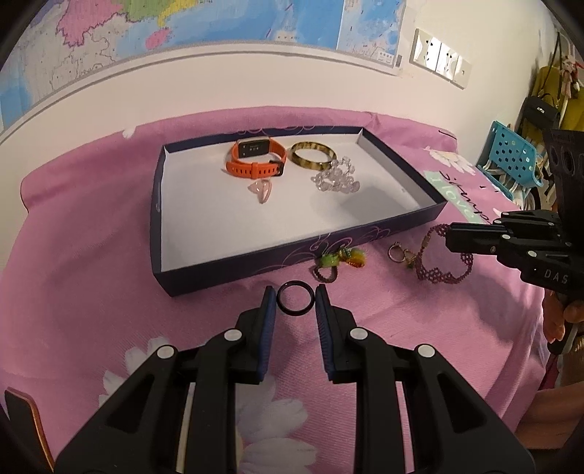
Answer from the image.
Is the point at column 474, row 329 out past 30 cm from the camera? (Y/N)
N.
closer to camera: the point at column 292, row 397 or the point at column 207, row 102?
The point at column 292, row 397.
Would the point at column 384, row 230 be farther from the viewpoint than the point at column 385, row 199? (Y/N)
N.
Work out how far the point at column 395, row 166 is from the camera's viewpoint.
28.2 cm.
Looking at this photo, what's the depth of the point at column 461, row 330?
14.4 cm.
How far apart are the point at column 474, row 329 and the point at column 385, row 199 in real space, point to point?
17.7 cm.
